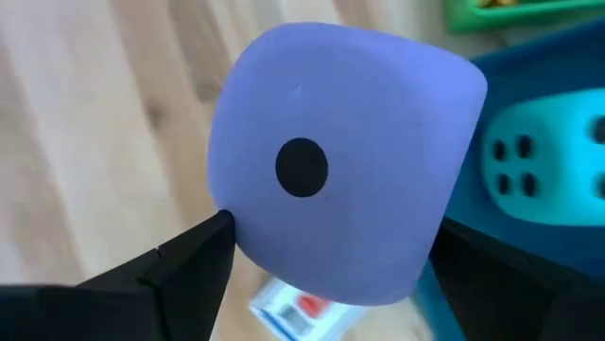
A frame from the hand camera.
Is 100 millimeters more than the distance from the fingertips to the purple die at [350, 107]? Yes.
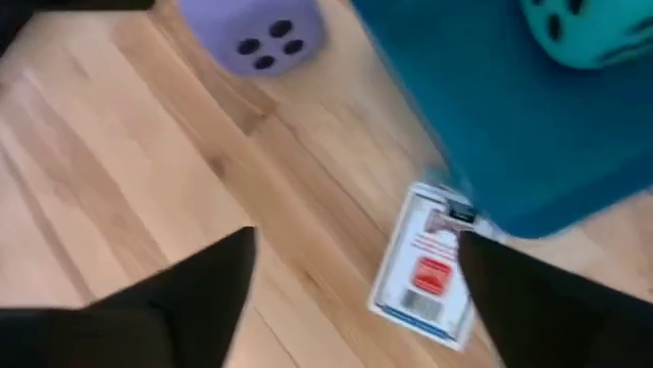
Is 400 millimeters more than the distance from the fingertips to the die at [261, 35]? Yes.
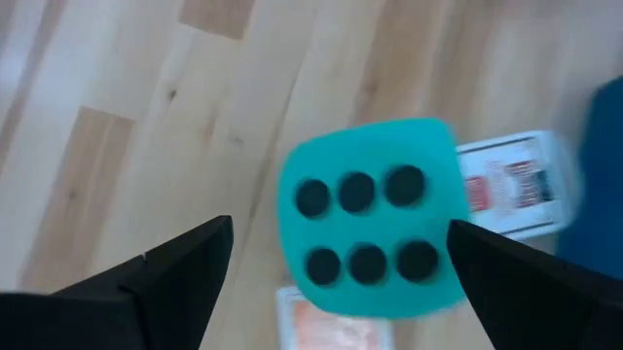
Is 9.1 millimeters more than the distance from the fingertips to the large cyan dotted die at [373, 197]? No.
